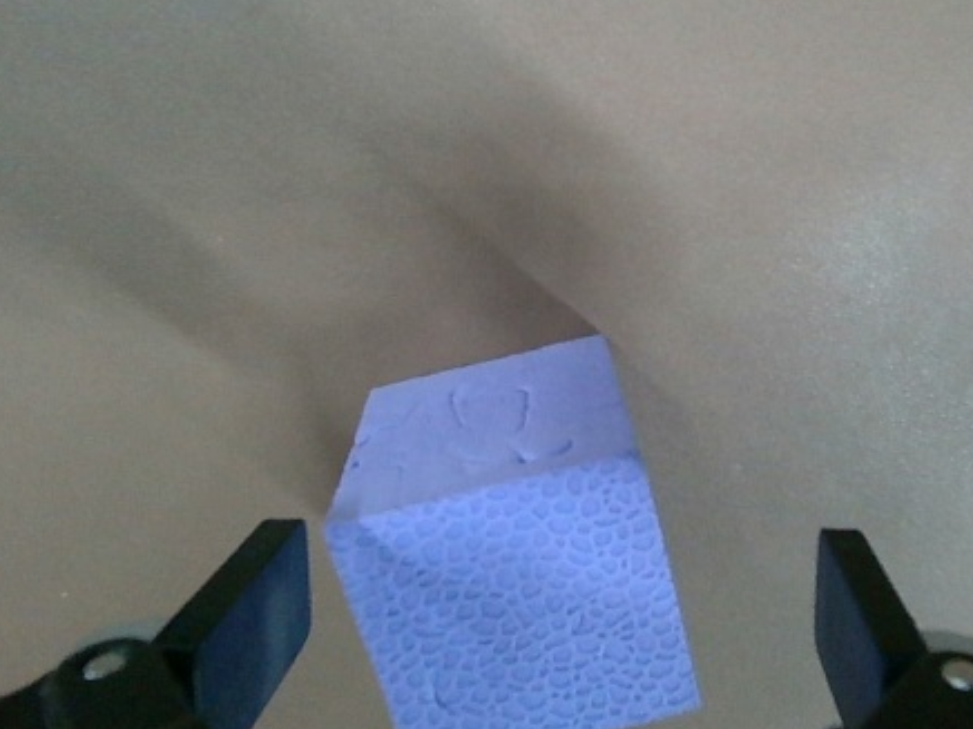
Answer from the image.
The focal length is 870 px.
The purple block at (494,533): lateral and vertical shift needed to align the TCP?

1.2 cm left, then 0.9 cm up.

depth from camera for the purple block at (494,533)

Roughly 15.8 cm.

